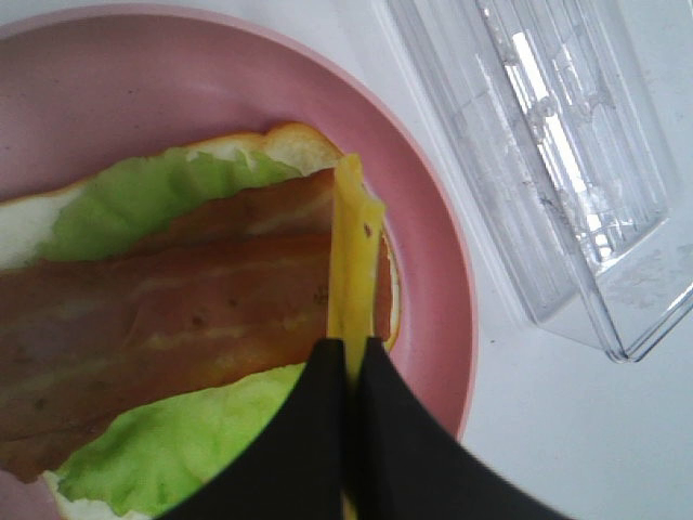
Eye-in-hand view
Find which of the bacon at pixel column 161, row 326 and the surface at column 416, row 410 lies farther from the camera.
bacon at pixel column 161, row 326
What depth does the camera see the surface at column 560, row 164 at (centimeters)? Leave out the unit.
27.3
